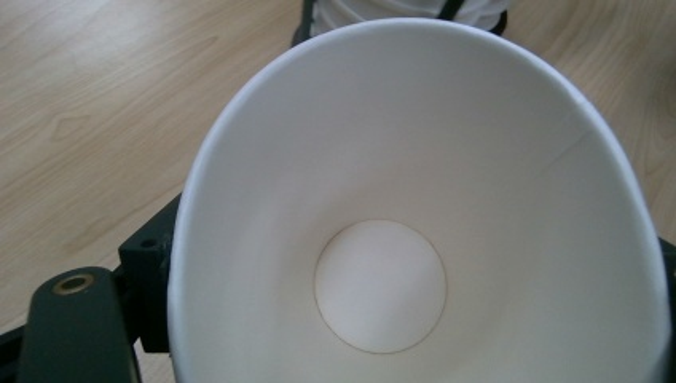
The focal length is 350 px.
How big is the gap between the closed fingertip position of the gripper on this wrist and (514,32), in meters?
0.263

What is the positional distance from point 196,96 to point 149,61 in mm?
39

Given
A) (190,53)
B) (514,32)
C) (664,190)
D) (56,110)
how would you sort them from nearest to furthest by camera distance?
(56,110), (190,53), (664,190), (514,32)

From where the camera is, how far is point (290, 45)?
22.8cm

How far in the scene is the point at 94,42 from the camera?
0.210 m

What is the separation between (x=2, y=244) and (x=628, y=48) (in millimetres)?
467

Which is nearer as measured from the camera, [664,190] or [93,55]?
[93,55]

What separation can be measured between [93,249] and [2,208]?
0.048 m

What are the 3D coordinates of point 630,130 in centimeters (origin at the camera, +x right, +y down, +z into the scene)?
(22.6, -4.8, 26.5)

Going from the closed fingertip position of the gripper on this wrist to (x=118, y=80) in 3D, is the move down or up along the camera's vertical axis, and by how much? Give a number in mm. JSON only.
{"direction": "up", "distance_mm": 67}

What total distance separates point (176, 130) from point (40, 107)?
0.232 feet

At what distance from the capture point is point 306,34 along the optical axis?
19.8 centimetres

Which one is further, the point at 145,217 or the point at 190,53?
the point at 190,53

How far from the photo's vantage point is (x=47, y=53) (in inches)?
7.88

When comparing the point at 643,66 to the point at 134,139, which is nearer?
the point at 134,139

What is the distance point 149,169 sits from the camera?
18.3 centimetres

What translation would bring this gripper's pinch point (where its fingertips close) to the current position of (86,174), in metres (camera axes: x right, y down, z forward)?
(-0.138, -0.011, 0.064)

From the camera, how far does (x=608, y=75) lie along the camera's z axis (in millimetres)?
288

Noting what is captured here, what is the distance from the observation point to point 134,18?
0.223 meters

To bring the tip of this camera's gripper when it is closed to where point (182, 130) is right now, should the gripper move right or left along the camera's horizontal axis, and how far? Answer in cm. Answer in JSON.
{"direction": "left", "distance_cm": 9.8}

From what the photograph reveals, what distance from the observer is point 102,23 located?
217mm

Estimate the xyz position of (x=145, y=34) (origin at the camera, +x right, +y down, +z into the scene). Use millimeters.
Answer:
(-123, -100, 219)

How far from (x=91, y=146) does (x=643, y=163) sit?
36.2cm

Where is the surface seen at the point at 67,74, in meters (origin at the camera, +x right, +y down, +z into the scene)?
(-0.155, -0.068, 0.197)

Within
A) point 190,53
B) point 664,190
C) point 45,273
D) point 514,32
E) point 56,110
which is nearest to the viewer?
point 45,273

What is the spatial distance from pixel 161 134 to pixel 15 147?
69mm

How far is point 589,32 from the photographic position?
30.9cm
